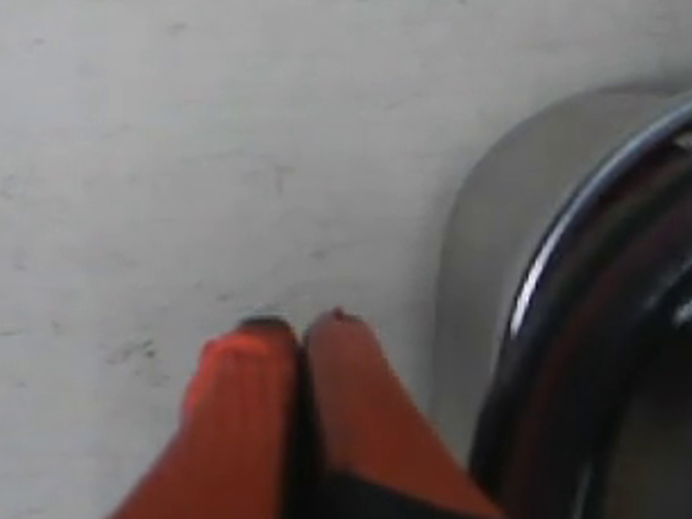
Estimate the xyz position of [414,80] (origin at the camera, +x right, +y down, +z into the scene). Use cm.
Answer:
(1.1, -2.9, 18.1)

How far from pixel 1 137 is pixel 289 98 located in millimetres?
45

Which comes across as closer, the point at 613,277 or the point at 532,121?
the point at 613,277

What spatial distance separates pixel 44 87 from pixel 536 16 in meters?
0.080

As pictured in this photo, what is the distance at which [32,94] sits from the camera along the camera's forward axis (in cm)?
16.9

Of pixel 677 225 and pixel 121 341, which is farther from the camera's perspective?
pixel 121 341

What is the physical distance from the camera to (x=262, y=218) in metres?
0.181

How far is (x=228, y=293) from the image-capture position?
0.600ft

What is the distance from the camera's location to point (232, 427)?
0.094 m

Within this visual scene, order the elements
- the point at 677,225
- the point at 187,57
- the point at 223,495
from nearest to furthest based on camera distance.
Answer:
the point at 223,495 → the point at 677,225 → the point at 187,57

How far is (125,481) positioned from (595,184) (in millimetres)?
98

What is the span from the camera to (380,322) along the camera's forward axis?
0.189 m

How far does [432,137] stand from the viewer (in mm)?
184

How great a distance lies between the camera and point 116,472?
0.611ft

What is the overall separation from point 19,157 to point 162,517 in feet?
0.338

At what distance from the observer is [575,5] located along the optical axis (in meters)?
0.183

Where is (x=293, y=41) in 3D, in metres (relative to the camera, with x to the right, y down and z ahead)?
(-0.008, -0.035, 0.175)

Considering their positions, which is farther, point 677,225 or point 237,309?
point 237,309

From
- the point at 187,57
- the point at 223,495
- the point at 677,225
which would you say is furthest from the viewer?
the point at 187,57

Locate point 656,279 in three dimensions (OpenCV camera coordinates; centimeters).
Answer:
(3.3, 0.2, 12.3)

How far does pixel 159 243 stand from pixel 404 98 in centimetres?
4.6

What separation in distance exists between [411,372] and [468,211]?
3.0 centimetres

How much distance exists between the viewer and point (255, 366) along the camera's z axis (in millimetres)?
104
